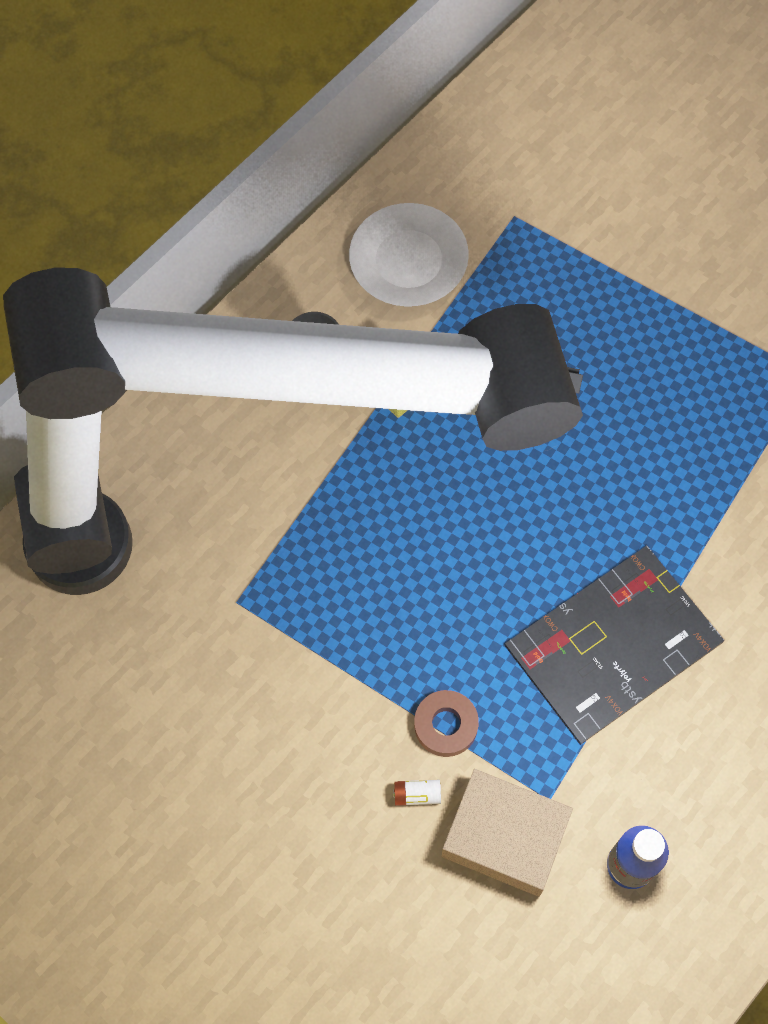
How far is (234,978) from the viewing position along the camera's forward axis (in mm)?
1579

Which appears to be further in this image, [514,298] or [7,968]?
[514,298]

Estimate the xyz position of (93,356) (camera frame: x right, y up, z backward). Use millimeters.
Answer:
(-249, 133, -1287)

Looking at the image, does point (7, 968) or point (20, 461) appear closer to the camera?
point (7, 968)

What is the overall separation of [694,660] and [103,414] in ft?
2.488

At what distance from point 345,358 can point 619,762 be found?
1.994 feet

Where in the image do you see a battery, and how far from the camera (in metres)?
[417,792], 1.623 metres

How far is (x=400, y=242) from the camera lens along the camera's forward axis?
1902 mm

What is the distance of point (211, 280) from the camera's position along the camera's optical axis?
1.871m

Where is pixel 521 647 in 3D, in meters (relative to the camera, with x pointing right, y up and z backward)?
(0.155, -0.153, -1.695)

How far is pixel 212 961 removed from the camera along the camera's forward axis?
5.204 ft

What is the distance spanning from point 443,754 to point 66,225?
1.629 m

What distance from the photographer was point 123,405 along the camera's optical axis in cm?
182.8

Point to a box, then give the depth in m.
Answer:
[507,832], 1.577 m

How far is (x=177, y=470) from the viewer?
179.5 cm

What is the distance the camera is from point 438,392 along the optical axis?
133.4 centimetres

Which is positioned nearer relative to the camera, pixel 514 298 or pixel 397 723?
pixel 397 723

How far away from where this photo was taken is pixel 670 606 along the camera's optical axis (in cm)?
171.0

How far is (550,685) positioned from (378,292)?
1.765ft
